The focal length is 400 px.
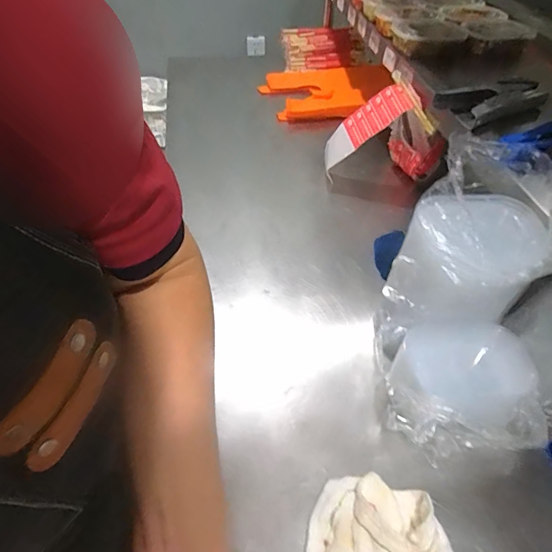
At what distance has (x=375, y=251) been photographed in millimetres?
722

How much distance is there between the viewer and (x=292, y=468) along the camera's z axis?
0.476 meters

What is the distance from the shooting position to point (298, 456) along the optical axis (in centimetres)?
48.4

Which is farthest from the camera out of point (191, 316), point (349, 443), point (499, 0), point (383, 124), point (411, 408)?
point (499, 0)

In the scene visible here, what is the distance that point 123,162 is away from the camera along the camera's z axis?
0.240m

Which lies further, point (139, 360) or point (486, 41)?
point (486, 41)

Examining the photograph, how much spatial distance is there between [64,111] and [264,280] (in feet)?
1.596

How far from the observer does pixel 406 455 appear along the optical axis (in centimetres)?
49.6

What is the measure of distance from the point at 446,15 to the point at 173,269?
0.927 meters

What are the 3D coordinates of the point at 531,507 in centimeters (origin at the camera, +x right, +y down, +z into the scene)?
(29.5, 26.8, 46.4)

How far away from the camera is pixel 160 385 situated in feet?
0.949

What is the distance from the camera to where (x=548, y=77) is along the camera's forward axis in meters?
0.884

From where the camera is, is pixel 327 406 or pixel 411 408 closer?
pixel 411 408

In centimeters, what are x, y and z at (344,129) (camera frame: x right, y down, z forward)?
(13.7, -29.6, 81.6)

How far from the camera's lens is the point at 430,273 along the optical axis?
46.8cm

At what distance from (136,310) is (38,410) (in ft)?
0.382

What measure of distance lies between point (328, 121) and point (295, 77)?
0.251 meters

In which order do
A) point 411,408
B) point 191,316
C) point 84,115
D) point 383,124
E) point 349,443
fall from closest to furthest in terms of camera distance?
point 84,115 → point 191,316 → point 411,408 → point 349,443 → point 383,124

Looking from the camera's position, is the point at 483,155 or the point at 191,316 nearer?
the point at 191,316

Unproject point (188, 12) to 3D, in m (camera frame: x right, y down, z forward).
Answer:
(-0.418, -1.258, 1.937)

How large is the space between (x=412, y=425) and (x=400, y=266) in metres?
0.195

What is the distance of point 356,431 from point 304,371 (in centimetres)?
10.5

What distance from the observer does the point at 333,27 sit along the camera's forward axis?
1.266 meters
